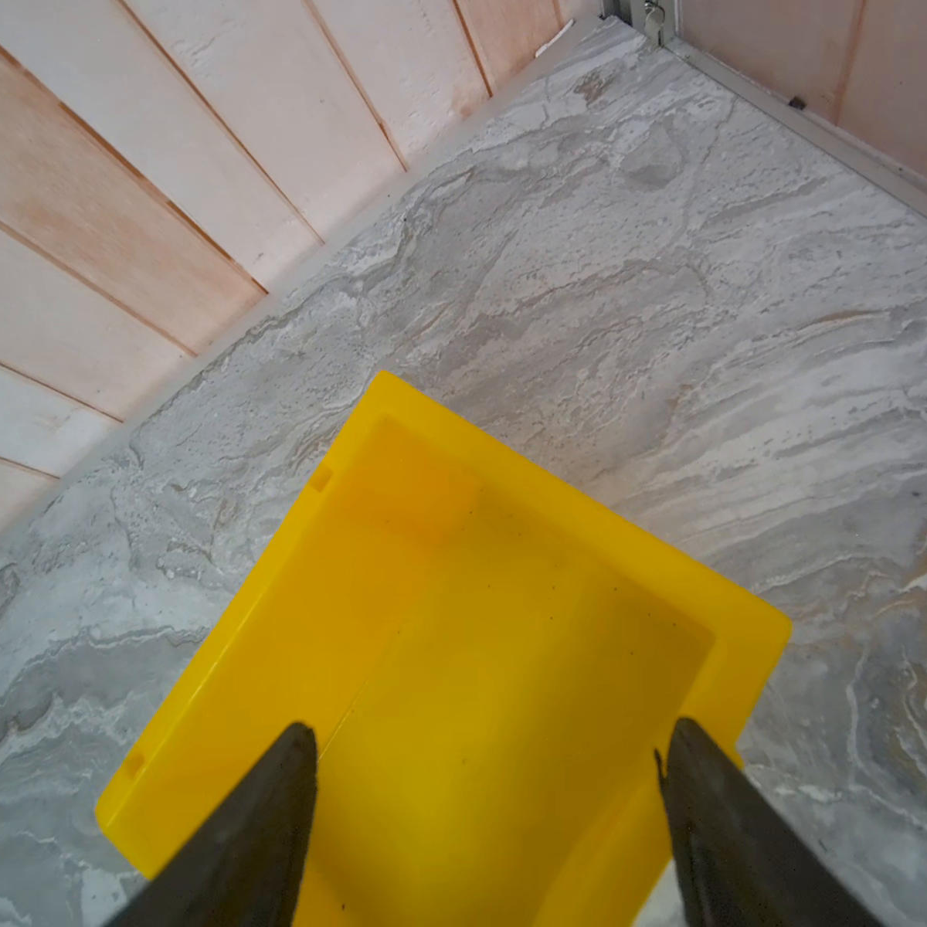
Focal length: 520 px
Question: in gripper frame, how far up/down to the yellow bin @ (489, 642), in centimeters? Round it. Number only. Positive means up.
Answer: -6

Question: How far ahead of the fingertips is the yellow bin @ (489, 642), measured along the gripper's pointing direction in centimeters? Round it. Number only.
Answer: 8

